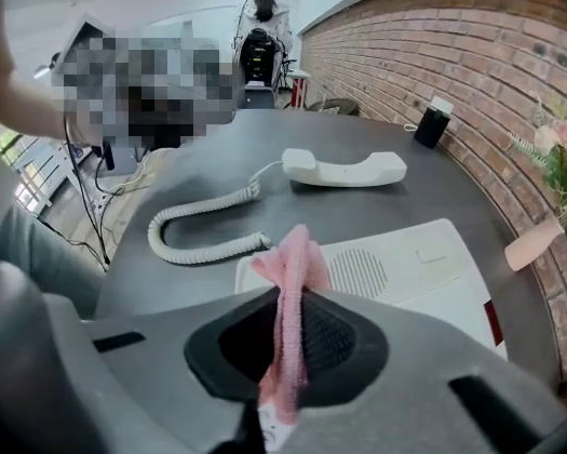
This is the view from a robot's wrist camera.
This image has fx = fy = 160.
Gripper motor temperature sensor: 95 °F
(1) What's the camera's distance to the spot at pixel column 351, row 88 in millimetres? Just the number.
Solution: 918
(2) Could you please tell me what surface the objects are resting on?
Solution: A dark grey tabletop.
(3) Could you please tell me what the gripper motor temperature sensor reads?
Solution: The gripper motor temperature sensor reads 95 °F.
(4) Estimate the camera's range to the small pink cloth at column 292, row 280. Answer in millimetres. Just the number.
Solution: 105
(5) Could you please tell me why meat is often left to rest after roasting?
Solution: Resting helps the meat keep more of its juices when it is sliced.
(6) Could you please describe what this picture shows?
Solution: A gripper holds a pink cloth over a white corded telephone on a dark table, with the handset lying off its base and a brick wall to the right.
